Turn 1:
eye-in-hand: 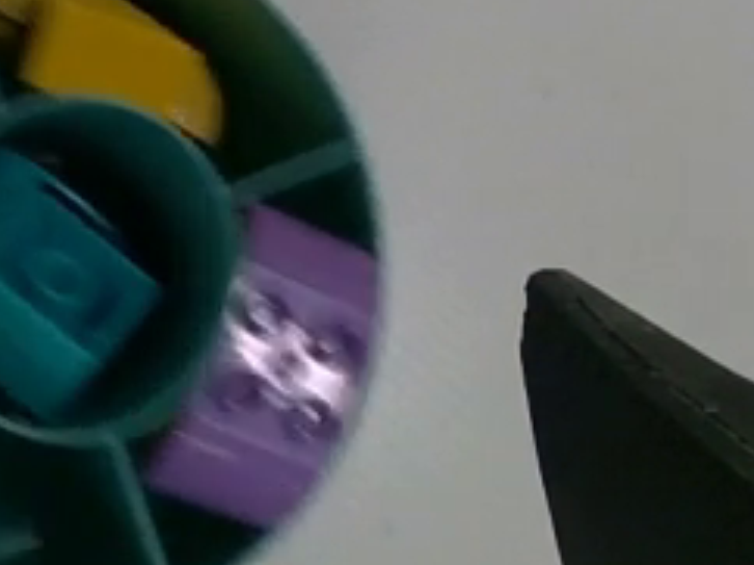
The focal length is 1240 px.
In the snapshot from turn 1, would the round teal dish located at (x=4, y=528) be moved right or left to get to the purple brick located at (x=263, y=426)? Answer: Right.
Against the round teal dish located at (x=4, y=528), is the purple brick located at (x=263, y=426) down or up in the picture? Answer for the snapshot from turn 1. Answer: Up.
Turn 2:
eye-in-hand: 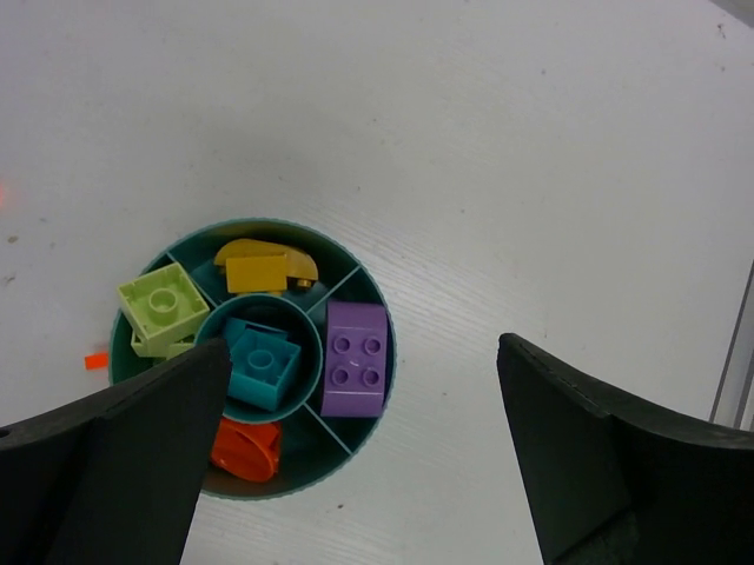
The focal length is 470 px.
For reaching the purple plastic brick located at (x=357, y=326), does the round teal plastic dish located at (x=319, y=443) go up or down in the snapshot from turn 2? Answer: Up.
